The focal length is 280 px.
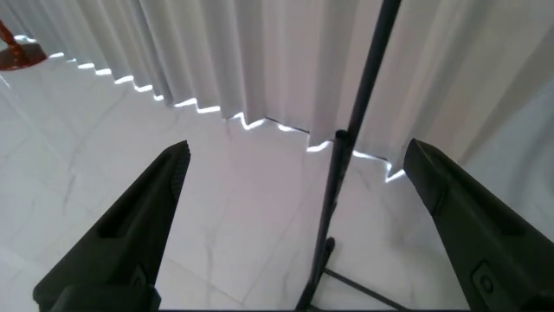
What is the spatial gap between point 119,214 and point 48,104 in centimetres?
223.5

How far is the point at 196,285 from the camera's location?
104.2cm

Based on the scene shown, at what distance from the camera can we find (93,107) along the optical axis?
176.9cm

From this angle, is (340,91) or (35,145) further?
(35,145)

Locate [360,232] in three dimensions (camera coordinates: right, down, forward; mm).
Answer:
(356, 319, 1181)

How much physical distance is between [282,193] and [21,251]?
1.101 metres

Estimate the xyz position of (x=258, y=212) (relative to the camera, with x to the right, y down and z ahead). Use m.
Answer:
(-0.075, 0.247, 1.246)

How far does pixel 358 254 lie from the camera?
1117mm

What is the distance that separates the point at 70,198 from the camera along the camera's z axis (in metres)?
1.311

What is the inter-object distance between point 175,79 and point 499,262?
5.703ft

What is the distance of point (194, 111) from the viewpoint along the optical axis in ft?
5.663

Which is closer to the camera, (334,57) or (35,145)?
(334,57)

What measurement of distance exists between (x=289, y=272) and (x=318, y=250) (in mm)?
327

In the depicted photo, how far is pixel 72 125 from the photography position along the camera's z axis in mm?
1665

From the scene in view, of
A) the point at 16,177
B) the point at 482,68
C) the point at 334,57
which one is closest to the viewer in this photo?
the point at 482,68

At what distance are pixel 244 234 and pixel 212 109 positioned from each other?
2.771 ft

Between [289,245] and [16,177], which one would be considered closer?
[289,245]

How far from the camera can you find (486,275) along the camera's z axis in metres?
0.097

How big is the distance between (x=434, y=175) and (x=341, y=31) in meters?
1.082

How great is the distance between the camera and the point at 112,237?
105 mm

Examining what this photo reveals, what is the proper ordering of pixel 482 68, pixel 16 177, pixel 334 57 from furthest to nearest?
1. pixel 16 177
2. pixel 334 57
3. pixel 482 68

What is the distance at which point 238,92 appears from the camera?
154.2cm

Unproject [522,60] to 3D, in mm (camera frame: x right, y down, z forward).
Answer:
(757, -296, 860)
